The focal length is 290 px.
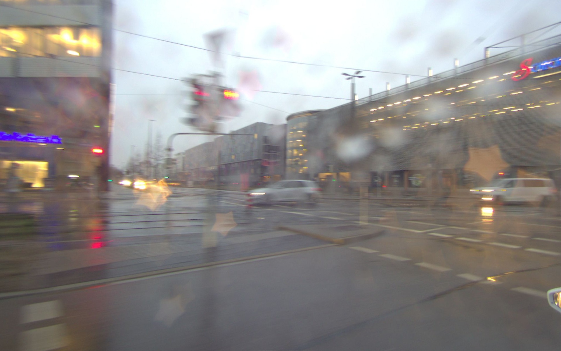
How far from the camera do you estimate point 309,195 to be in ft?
57.3

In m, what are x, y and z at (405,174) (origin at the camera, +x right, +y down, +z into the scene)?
(28.06, -0.72, 65.47)

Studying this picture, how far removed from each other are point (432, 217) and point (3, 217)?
15026 millimetres

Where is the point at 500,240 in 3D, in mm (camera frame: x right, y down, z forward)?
(5180, 1446, 6857)

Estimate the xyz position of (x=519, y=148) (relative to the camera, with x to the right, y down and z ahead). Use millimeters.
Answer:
(38934, -4609, 47176)

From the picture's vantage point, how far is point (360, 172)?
254ft

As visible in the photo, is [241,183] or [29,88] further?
[29,88]

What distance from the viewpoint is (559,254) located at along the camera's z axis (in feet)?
19.2

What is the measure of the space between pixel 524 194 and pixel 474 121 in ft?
126

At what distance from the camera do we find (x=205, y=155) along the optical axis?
19.3 ft

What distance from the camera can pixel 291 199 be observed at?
17160 millimetres

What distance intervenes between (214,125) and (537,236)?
8577 millimetres

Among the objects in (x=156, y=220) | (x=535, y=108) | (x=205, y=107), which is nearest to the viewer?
(x=205, y=107)

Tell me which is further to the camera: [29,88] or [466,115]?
[466,115]

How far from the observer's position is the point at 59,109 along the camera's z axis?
2852cm

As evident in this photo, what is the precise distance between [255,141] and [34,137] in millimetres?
26520

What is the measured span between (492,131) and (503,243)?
2154 inches

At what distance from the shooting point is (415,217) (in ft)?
35.0

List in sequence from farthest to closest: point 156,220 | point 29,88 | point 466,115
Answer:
1. point 466,115
2. point 29,88
3. point 156,220

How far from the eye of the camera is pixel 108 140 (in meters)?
27.7

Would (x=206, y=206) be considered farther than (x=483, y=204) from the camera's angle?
No

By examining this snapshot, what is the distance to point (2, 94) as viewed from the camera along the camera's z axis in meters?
25.8

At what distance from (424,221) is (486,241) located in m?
2.81
